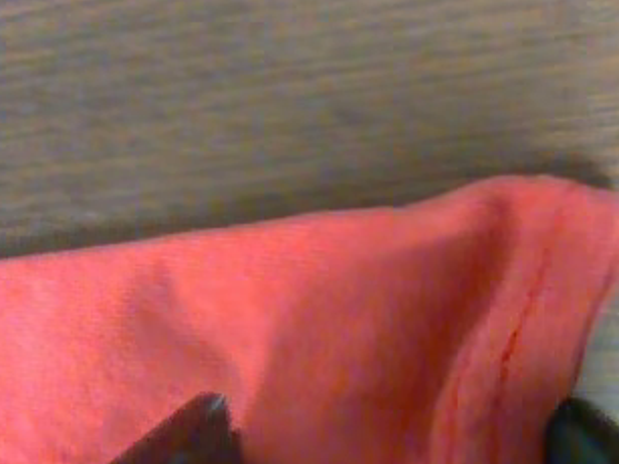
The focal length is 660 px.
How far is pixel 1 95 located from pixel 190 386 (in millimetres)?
62

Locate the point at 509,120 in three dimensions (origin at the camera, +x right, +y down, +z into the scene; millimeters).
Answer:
(30, -17, 97)

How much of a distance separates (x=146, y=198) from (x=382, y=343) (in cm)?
4.7

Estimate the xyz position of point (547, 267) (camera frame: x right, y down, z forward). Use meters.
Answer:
(0.033, 0.005, 0.088)

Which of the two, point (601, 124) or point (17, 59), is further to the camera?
point (17, 59)

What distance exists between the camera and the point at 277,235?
3.99 inches

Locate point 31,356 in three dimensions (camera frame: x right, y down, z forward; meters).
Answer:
(-0.044, 0.020, 0.111)

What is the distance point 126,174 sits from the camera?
0.114m

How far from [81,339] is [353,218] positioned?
48mm

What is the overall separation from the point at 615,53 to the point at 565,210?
0.025 m

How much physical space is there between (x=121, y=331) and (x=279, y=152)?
0.123 feet

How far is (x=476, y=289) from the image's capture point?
91 mm

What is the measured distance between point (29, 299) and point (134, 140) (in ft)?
0.102

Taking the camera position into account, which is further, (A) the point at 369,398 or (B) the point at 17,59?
(B) the point at 17,59

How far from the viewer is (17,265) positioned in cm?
11.7

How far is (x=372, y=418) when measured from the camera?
3.70 inches

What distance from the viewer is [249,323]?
0.101 metres

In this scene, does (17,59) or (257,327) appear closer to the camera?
(257,327)

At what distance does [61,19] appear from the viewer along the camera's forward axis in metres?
0.118

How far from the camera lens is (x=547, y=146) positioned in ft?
0.312

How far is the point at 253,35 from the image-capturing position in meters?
0.109
